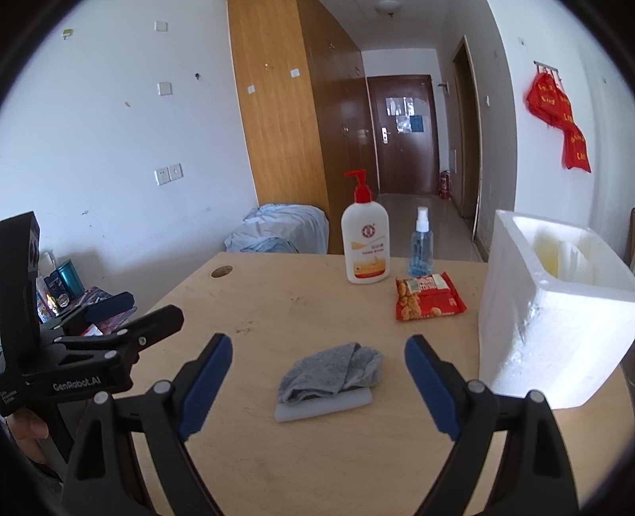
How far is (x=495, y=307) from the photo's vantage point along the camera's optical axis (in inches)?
8.43

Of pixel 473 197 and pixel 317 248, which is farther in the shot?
pixel 473 197

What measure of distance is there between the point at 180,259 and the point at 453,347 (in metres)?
1.341

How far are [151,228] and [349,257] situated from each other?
3.578 feet

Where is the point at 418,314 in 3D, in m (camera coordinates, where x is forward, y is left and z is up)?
(0.327, -0.144, -0.065)

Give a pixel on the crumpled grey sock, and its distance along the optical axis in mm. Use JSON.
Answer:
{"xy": [331, 377], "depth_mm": 256}

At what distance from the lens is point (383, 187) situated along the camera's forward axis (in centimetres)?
378.0

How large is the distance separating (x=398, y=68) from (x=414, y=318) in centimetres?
406.5

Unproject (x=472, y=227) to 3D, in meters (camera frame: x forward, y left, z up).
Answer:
(2.199, -1.656, 0.455)

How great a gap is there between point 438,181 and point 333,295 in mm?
3822

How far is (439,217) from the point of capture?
2665 millimetres

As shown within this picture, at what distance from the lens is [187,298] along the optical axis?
0.480 metres

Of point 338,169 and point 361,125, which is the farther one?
point 361,125

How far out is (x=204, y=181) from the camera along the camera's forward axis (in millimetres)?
1302

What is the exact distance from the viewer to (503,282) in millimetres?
196

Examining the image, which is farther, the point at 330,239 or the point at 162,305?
the point at 330,239

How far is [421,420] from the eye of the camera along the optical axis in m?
0.200

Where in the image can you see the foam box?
(556,326)

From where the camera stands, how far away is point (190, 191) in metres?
1.216
